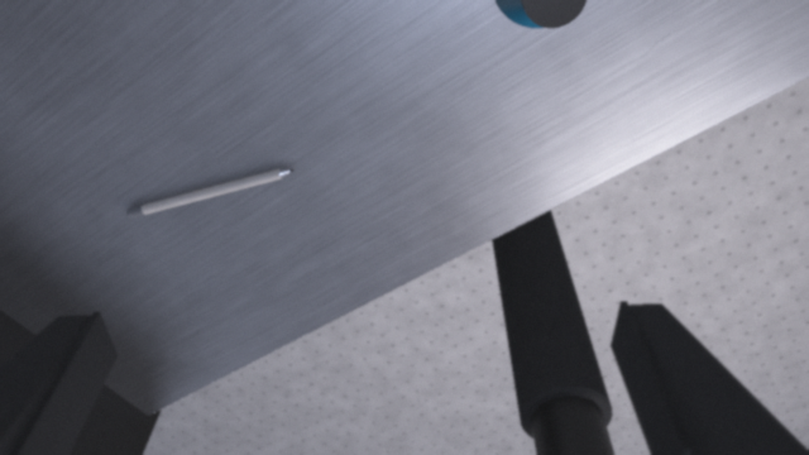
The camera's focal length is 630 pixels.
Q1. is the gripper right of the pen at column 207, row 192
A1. yes

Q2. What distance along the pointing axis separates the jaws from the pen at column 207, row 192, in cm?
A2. approx. 32.8 cm

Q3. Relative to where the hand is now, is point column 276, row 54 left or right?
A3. left

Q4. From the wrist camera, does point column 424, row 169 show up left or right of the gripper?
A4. right

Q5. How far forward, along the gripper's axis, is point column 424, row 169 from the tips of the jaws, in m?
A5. approx. 0.332 m

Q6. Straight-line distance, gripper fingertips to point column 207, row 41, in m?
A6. approx. 0.363 m

